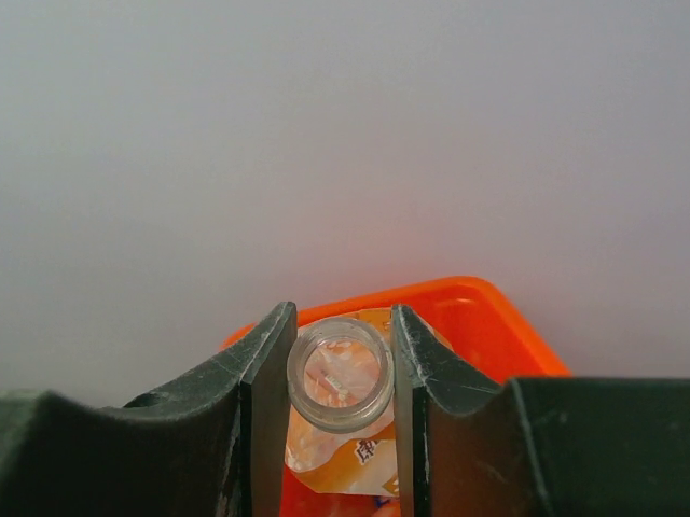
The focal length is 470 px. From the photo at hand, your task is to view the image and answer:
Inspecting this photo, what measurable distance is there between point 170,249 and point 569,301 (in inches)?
19.99

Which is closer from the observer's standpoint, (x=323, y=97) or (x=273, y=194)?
(x=323, y=97)

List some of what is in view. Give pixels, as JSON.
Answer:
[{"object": "bottle", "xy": [359, 452]}]

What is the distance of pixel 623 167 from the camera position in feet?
1.632

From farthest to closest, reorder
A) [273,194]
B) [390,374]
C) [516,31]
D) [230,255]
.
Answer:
1. [230,255]
2. [273,194]
3. [516,31]
4. [390,374]

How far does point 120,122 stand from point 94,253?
17.9 cm

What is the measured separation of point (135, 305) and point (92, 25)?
1.113 feet

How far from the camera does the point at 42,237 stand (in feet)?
1.987

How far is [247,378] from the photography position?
0.088m

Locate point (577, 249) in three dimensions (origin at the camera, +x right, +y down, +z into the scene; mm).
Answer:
(278, -11, 546)

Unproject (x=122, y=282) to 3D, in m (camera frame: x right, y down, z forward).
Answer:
(-0.291, 0.032, 0.624)

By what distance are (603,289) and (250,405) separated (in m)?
0.588

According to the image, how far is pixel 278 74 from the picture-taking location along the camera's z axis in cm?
49.3

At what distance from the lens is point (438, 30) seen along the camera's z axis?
45.7 centimetres

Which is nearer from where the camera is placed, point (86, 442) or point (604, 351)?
point (86, 442)

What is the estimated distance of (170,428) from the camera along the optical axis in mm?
53

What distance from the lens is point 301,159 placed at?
0.531 metres

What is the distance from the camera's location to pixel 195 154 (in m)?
0.541
